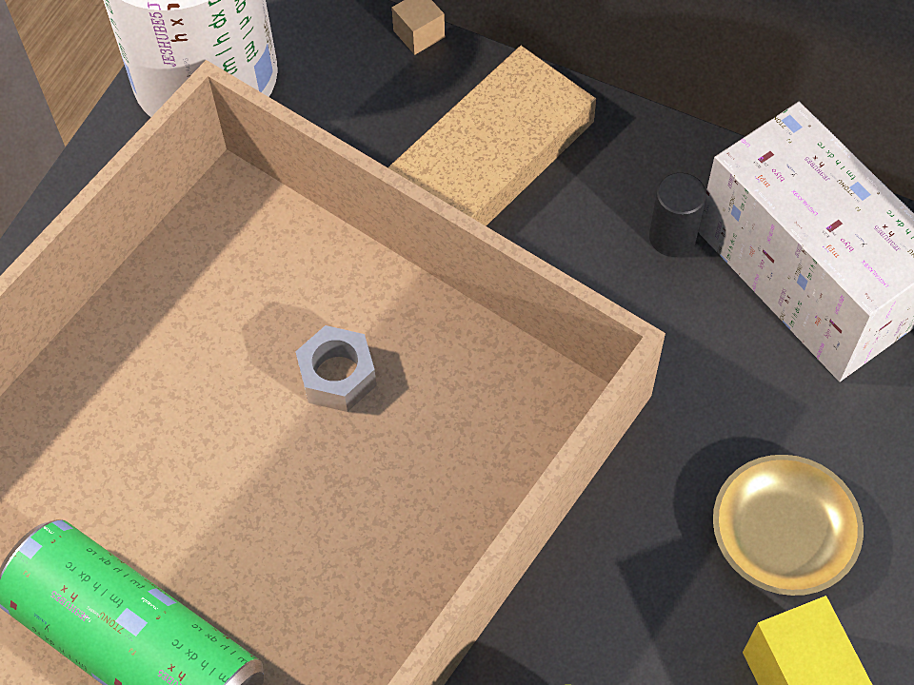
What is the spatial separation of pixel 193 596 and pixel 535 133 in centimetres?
32.6

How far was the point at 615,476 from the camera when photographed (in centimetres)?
85.5

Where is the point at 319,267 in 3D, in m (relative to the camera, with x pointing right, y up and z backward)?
(-0.078, 0.043, -0.913)

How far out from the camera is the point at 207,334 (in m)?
0.894

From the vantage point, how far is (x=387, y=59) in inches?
38.68

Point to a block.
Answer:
(418, 24)

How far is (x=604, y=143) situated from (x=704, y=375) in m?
0.161

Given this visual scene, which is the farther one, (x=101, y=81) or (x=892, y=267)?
(x=101, y=81)

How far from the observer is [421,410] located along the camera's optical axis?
2.858 feet

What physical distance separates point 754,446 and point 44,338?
393 mm

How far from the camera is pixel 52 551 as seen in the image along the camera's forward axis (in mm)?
782

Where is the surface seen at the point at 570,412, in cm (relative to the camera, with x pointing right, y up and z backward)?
(6.2, -3.8, -86.9)

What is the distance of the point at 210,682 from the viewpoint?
2.463 feet

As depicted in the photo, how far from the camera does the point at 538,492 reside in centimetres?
77.2

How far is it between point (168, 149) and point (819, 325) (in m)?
0.370

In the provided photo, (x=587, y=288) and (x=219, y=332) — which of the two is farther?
(x=219, y=332)

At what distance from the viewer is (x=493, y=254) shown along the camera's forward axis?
84.1 cm

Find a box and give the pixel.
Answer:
[499, 137]
